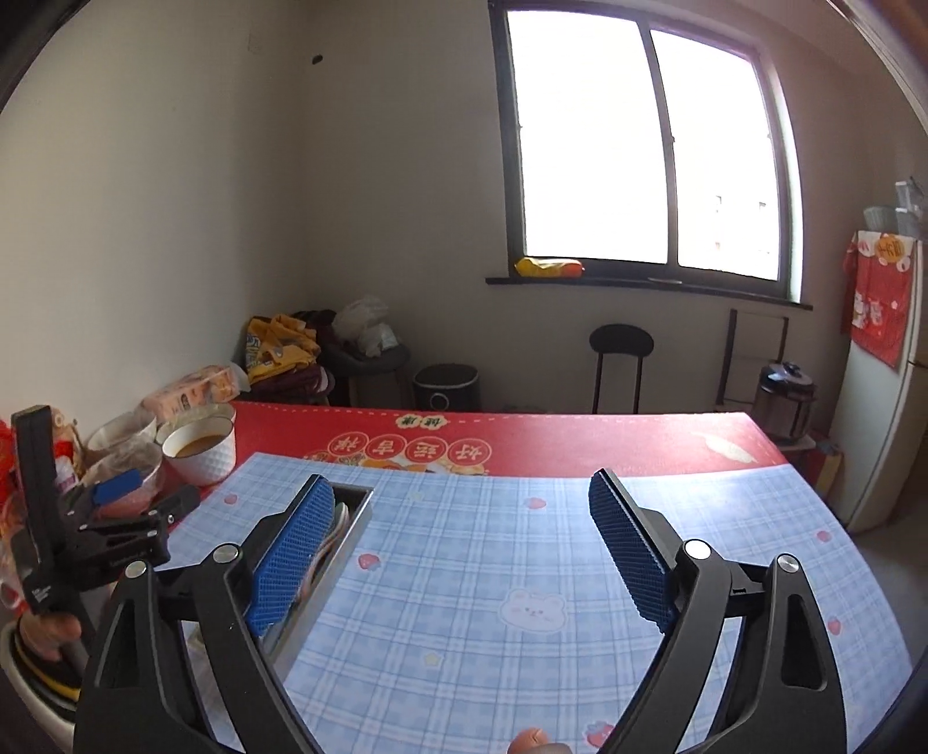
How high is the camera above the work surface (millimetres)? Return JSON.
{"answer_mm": 317}
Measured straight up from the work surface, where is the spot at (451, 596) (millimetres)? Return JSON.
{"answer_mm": 0}
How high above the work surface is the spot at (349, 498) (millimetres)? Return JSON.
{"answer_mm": 27}
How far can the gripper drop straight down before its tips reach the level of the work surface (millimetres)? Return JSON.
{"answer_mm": 235}
